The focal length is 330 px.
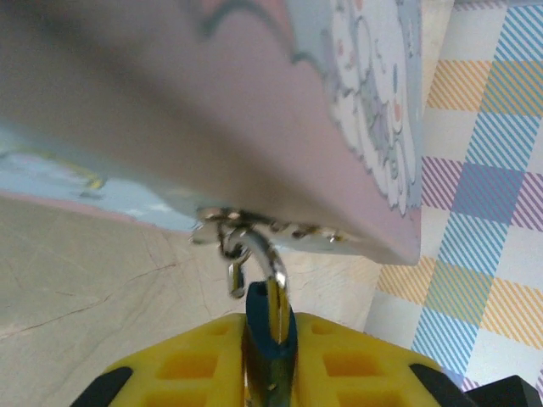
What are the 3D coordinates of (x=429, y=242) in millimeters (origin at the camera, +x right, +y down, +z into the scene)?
(294, 69, 597)

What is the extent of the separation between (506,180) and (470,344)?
11.06 inches

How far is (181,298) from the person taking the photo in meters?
0.18

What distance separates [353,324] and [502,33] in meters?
0.55

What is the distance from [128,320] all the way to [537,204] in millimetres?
615

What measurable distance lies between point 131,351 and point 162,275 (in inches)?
1.52

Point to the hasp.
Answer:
(266, 253)

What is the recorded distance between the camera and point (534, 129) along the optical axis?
20.79 inches

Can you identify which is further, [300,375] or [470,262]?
[470,262]

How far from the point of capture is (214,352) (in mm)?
70

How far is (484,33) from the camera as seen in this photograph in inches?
22.53

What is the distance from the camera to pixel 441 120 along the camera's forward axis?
60.0 cm

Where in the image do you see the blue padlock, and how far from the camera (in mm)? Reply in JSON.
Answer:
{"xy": [271, 320], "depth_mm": 76}

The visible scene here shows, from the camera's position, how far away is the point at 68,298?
126mm

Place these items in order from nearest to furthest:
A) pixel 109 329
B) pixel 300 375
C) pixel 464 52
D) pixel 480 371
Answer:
1. pixel 300 375
2. pixel 109 329
3. pixel 480 371
4. pixel 464 52

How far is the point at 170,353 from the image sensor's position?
69 millimetres

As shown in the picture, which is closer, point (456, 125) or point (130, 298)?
point (130, 298)

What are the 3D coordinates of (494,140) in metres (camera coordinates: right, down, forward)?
(0.384, -0.108, 0.556)

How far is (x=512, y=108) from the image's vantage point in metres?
0.55
